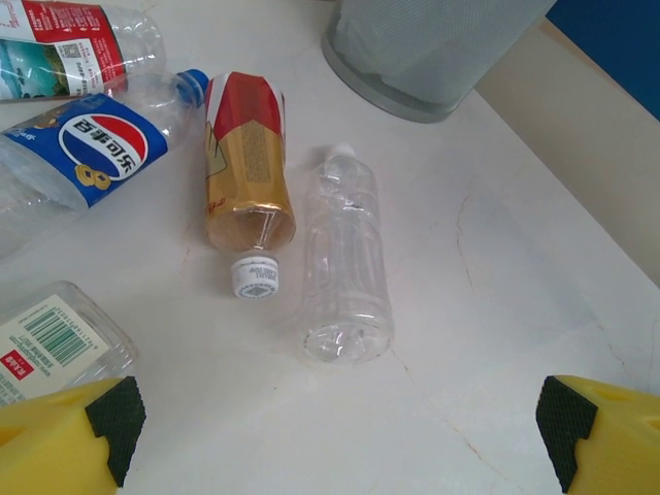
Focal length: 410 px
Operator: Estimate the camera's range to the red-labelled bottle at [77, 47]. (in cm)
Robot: ~30.5 centimetres
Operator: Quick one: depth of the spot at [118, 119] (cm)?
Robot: ~28.0 centimetres
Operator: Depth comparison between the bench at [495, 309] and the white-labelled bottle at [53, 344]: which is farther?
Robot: the bench
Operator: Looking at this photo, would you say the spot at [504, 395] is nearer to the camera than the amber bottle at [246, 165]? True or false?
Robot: false
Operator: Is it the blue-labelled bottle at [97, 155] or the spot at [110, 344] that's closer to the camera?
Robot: the spot at [110, 344]
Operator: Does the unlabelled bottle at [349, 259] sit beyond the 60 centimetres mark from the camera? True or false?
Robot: false
